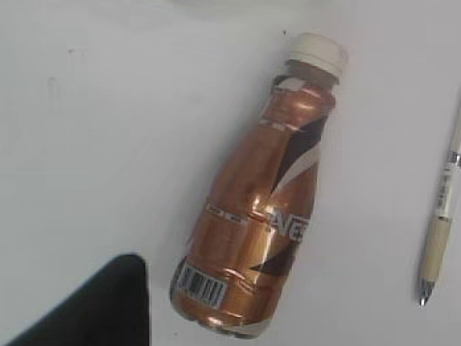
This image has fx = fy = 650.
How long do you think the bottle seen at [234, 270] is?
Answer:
~16.4 cm
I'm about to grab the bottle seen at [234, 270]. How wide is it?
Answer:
~5.1 cm
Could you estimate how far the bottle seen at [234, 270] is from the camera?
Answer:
~32.9 cm
